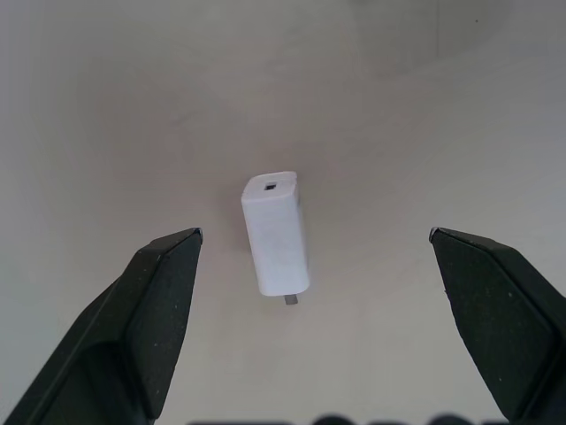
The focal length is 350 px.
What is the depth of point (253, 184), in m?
0.162
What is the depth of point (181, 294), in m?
0.084
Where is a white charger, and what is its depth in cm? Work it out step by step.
Position in the image: (276, 234)
Opposite edges: (267, 173), (282, 296)
Size in pixels = sqrt((282 - 267)**2 + (296 - 173)**2) = 124 px
Real size ~ 5.8 cm
Distance = focal length * real size / size in pixels = 350 * 5.8 / 124 = 16.4 cm
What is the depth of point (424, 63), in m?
0.145
